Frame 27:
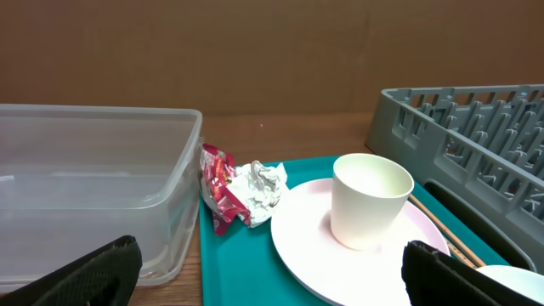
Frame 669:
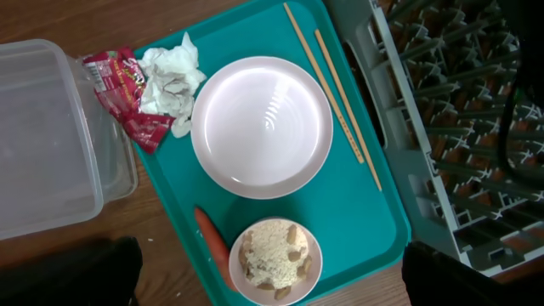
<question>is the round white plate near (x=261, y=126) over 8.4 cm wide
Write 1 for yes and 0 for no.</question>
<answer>1</answer>
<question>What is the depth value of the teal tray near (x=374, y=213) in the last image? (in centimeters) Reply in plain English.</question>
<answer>Looking through the camera, the teal tray near (x=374, y=213) in the last image is about 40.1 cm away.</answer>
